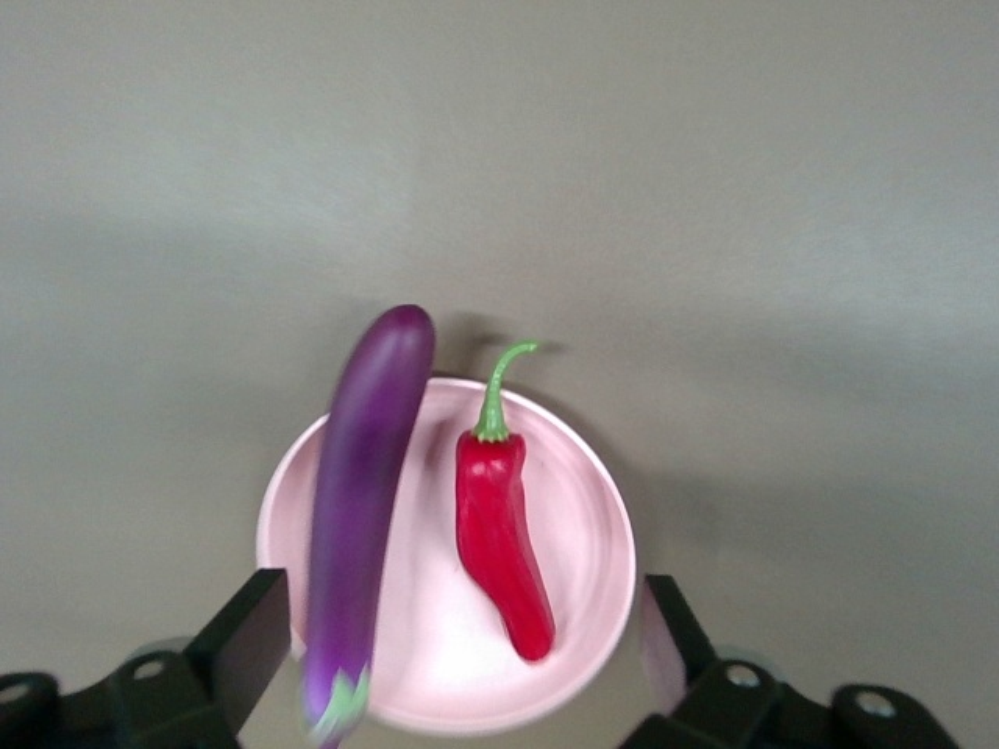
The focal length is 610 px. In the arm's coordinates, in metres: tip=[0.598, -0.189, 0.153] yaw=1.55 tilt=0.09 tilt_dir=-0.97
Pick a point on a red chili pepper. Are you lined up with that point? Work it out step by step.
Red chili pepper: pixel (494, 542)
Spot straight below the gripper: (502, 475)
Offset right in the picture: about -0.005 m
Offset up in the picture: about -0.035 m
Picture right, in the arm's axes = (cos(yaw), sin(yaw)) = (cos(1.55), sin(1.55)) = (0.021, 1.000)
Picture up, in the arm's axes = (-sin(yaw), cos(yaw)) = (-1.000, 0.021)
Move = offset right * picture right + offset up * picture up = -0.005 * (0.021, 1.000) + (-0.035) * (-1.000, 0.021) = (0.035, -0.006) m
Goal = tip + move = (0.598, -0.189) + (0.035, -0.006) = (0.633, -0.195) m
Length of the move = sqrt(0.035^2 + (-0.006)^2) = 0.036 m
Lined up (within 0.02 m)? 0.036 >= 0.02, so no
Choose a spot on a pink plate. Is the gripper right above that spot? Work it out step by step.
Pink plate: pixel (448, 674)
Spot straight below the gripper: (502, 475)
Offset right in the picture: about -0.035 m
Offset up in the picture: about -0.128 m
Picture right, in the arm's axes = (cos(yaw), sin(yaw)) = (cos(1.55), sin(1.55)) = (0.021, 1.000)
Picture up, in the arm's axes = (-sin(yaw), cos(yaw)) = (-1.000, 0.021)
Move = offset right * picture right + offset up * picture up = -0.035 * (0.021, 1.000) + (-0.128) * (-1.000, 0.021) = (0.127, -0.038) m
Goal = tip + move = (0.598, -0.189) + (0.127, -0.038) = (0.725, -0.227) m
Length of the move = sqrt(0.127^2 + (-0.038)^2) = 0.133 m
Lined up (within 0.02 m)? 0.133 >= 0.02, so no
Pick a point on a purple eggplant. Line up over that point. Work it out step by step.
Purple eggplant: pixel (386, 373)
Spot straight below the gripper: (502, 475)
Offset right in the picture: about -0.045 m
Offset up in the picture: about 0.052 m
Picture right, in the arm's axes = (cos(yaw), sin(yaw)) = (cos(1.55), sin(1.55)) = (0.021, 1.000)
Picture up, in the arm's axes = (-sin(yaw), cos(yaw)) = (-1.000, 0.021)
Move = offset right * picture right + offset up * picture up = -0.045 * (0.021, 1.000) + 0.052 * (-1.000, 0.021) = (-0.053, -0.044) m
Goal = tip + move = (0.598, -0.189) + (-0.053, -0.044) = (0.545, -0.233) m
Length of the move = sqrt((-0.053)^2 + (-0.044)^2) = 0.069 m
Lined up to begin with (within 0.02 m)? 0.069 >= 0.02, so no
